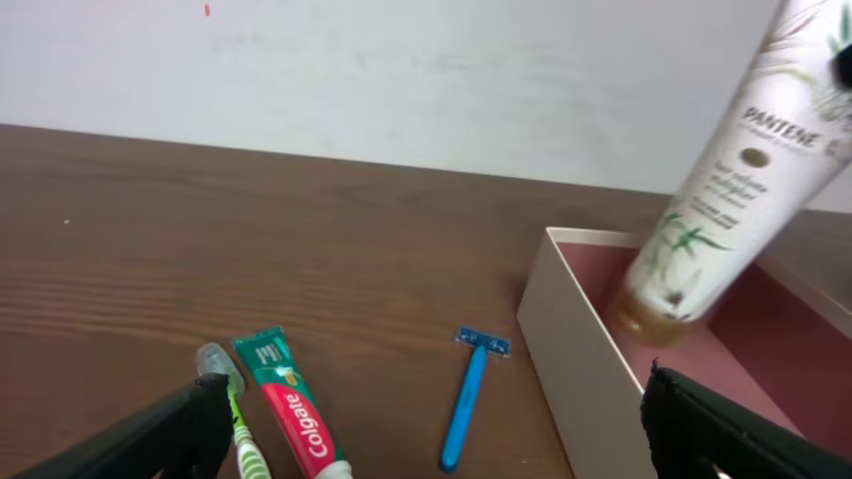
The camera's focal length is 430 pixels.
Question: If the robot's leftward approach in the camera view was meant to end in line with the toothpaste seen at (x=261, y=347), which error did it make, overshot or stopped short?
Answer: Stopped short.

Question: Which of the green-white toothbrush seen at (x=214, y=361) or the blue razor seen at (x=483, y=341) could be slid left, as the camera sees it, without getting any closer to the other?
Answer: The green-white toothbrush.

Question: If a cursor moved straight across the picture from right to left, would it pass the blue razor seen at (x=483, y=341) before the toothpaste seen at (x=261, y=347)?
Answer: Yes.

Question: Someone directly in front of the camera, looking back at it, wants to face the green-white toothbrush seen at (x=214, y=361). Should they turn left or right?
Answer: Right.

